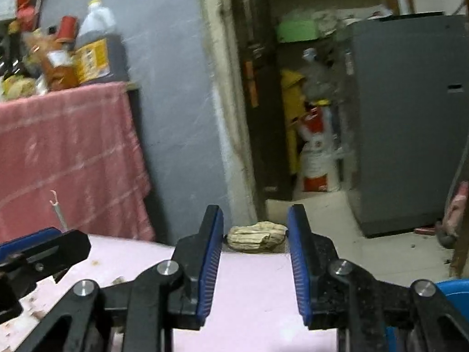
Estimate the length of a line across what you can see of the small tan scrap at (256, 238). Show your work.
Actual span ≈ 1.4 cm
Endpoints: (256, 223), (256, 253)
Span in the image = 253 − 223 = 30 px
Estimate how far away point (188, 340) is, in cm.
19.6
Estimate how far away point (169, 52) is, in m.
0.650
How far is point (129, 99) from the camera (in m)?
0.705
